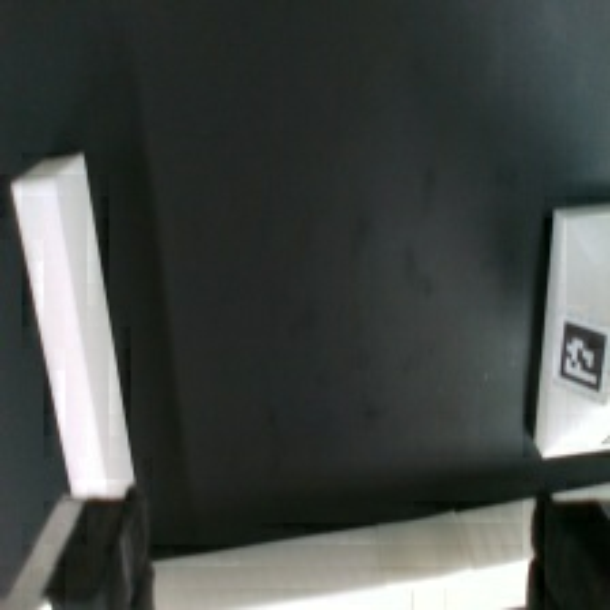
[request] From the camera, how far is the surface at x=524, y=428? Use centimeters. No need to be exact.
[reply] 27 cm
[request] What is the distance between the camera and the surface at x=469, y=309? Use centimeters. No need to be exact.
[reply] 25 cm
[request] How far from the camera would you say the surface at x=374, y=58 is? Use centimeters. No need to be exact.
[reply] 22 cm
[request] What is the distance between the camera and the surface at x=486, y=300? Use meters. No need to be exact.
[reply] 0.25 m
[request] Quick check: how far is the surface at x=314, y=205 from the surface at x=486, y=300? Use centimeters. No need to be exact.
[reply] 11 cm
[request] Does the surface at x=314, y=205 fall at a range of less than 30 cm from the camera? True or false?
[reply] true
